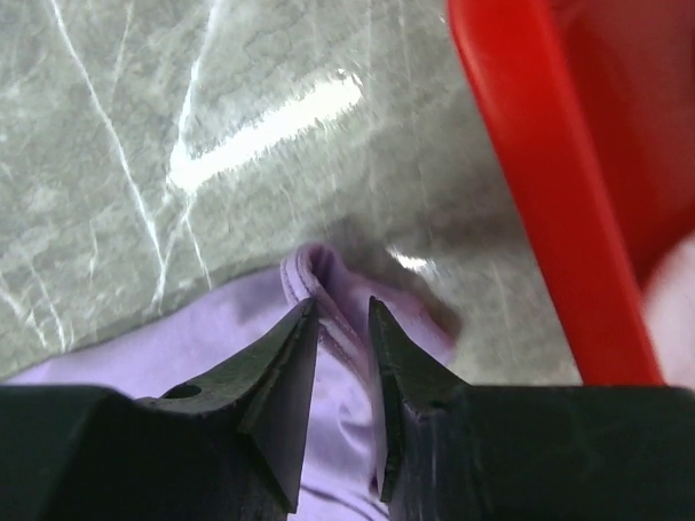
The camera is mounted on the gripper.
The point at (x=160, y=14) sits 15 cm from the camera.
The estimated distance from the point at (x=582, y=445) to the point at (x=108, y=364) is 25 cm.
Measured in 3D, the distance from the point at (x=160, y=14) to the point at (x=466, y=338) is 16 cm.
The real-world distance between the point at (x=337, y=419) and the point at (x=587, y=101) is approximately 16 cm.
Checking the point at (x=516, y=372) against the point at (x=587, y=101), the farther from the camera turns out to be the point at (x=516, y=372).
